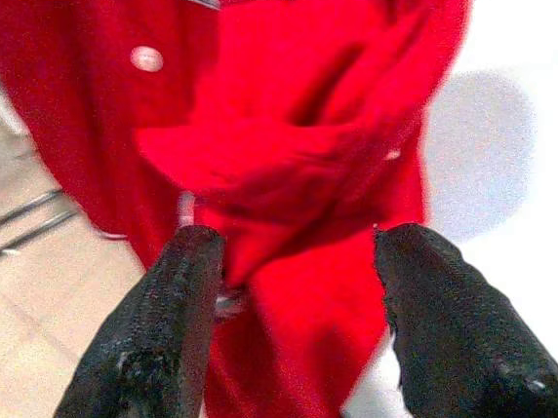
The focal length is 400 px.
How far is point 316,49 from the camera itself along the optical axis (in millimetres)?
157

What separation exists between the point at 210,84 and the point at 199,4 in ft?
0.12

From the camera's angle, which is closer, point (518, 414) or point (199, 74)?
point (518, 414)

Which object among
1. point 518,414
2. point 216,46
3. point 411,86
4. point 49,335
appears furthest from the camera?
point 49,335

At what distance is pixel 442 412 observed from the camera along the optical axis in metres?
0.07

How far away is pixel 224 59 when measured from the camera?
0.18 meters

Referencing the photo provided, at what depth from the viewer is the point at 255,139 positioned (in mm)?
143

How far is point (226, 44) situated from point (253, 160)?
7.5cm

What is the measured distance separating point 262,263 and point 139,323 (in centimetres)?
10.8

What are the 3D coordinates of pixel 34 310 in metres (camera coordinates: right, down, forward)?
(-0.655, 0.272, 1.047)

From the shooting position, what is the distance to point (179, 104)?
0.646ft

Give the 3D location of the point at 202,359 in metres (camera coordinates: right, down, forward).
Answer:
(-0.014, 0.028, 0.073)

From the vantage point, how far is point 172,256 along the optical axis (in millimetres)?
78

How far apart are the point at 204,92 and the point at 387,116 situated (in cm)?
10.1

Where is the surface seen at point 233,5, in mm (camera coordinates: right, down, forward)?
(-21, -93, 178)

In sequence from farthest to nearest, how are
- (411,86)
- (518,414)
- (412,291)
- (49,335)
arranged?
(49,335) → (411,86) → (412,291) → (518,414)

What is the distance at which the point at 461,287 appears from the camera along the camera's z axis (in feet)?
0.24

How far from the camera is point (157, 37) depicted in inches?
7.14

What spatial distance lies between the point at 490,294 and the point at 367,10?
12.4 cm

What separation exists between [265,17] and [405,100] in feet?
0.27

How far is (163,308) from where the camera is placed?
66 mm

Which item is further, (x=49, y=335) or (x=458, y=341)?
(x=49, y=335)

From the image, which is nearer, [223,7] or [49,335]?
[223,7]
